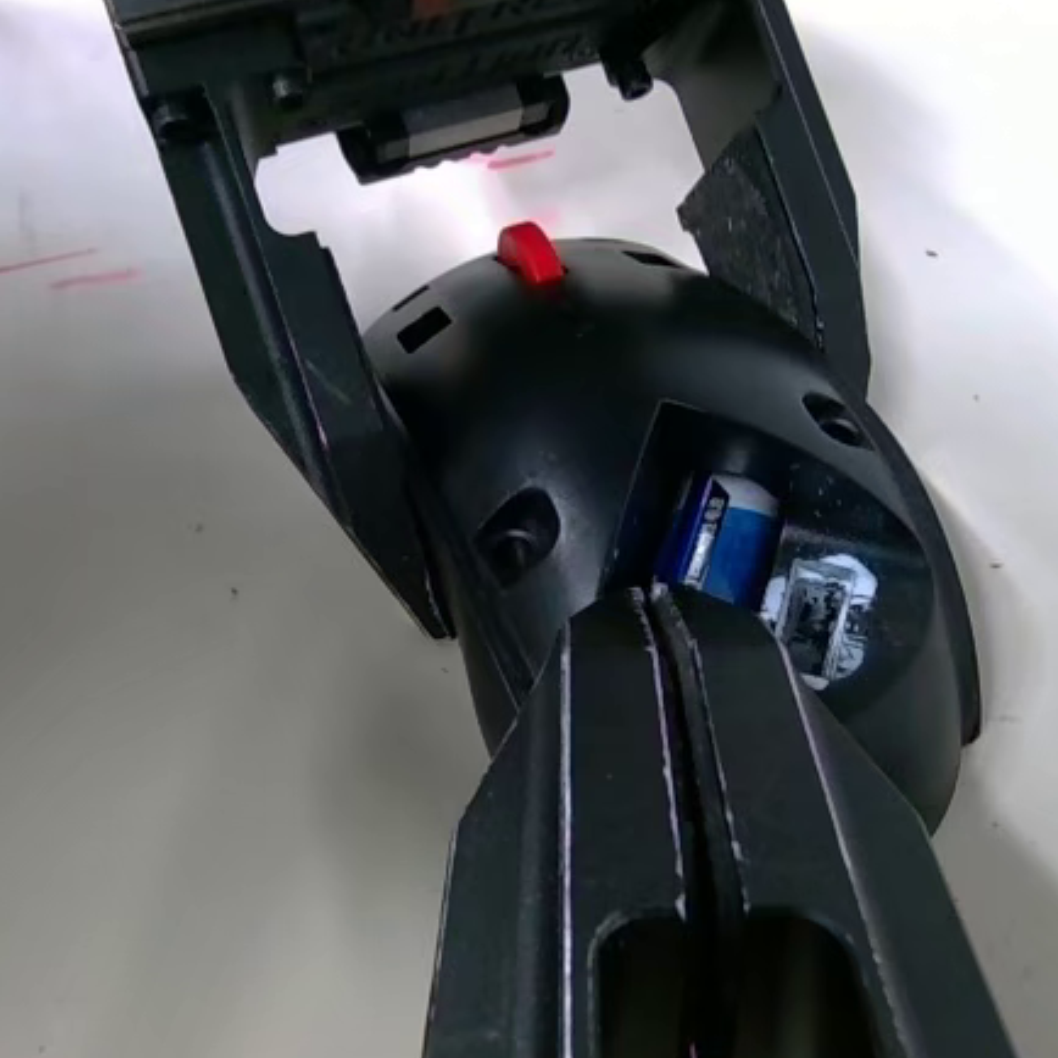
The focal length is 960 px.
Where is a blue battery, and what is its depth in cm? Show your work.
Location: (720, 544)
Endpoints: (677, 520), (772, 551)
Apparent size = √((772 − 677)² + (551 − 520)²) = 100 px
Actual size ≈ 1.1 cm
Depth = focal length × actual size ÷ apparent size = 960 × 1.1 ÷ 100 = 10.6 cm
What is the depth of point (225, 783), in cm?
11.0
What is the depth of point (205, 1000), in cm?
9.6
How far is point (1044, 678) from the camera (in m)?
0.11
